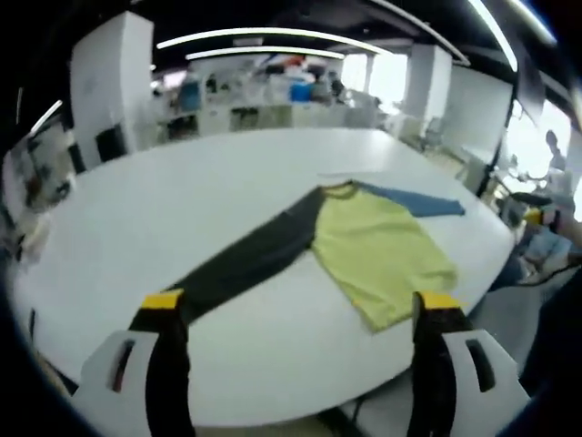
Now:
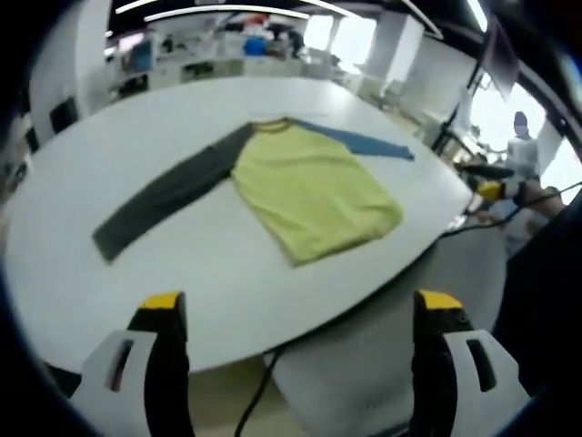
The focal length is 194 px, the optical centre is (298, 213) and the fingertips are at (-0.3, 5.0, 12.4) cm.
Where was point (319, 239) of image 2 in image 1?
[393, 308]
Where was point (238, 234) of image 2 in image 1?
[324, 306]
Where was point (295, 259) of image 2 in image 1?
[375, 327]
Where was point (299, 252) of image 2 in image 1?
[378, 321]
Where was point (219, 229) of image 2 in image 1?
[306, 302]
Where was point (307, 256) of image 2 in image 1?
[384, 323]
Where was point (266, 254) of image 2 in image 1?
[349, 323]
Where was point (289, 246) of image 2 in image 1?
[370, 316]
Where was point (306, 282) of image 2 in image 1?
[381, 345]
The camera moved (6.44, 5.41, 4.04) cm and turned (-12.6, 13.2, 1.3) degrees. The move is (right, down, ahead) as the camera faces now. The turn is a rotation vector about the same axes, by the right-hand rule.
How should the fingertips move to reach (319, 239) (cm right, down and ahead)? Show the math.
Same point in image 1: (393, 308)
Lens distortion: too large to triangulate
Depth: about 29.6 cm
Right of the camera = (x - centre x) * depth / focal length = (319 - 298) * 29.6 / 194 = 3.2 cm
Down from the camera = (y - centre y) * depth / focal length = (239 - 213) * 29.6 / 194 = 4.0 cm
From the fingertips = (right, down, depth) - fingertips = (3.2, 4.0, 29.6) - (-0.3, 5.0, 12.4) = (3.5, -1.0, 17.2) cm
Would closing now pinch that exact spot? no
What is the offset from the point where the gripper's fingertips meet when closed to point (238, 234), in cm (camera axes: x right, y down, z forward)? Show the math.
Same point in image 1: (324, 306)
Lens distortion: too large to triangulate
Depth: about 27.9 cm
Right of the camera: about -8.9 cm
Down from the camera: about 3.1 cm
From the fingertips = (right, down, depth) - fingertips = (-8.9, 3.1, 27.9) - (-0.3, 5.0, 12.4) = (-8.6, -1.9, 15.5) cm
Would closing now pinch that exact spot? no
